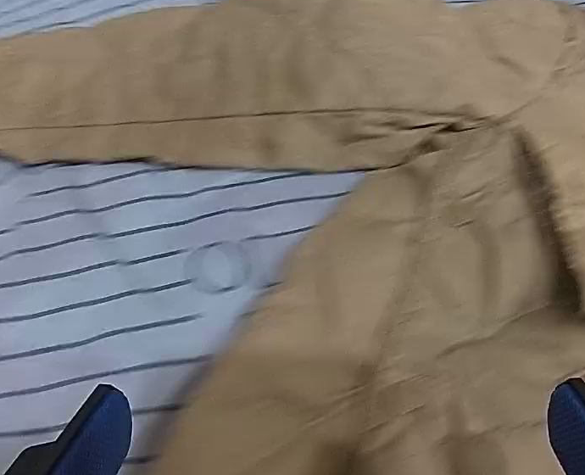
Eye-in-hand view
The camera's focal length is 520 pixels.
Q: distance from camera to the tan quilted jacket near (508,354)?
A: 18.9 cm
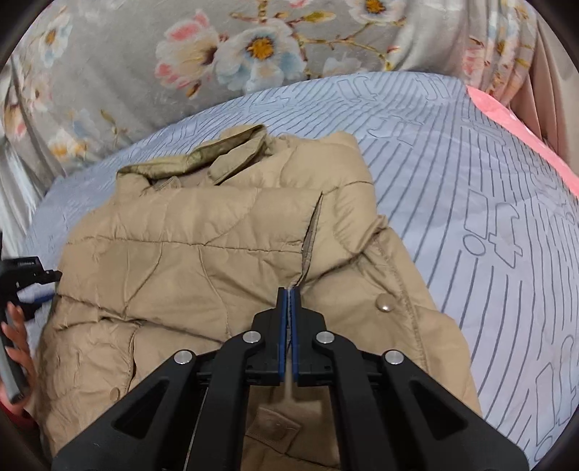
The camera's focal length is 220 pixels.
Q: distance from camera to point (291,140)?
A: 27.2 cm
